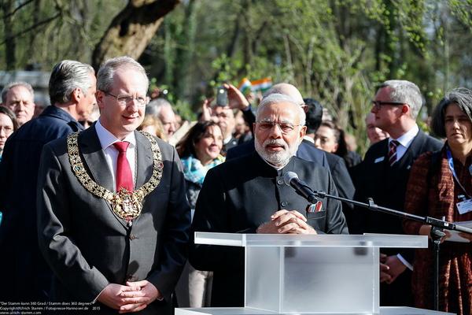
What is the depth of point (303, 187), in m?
6.977
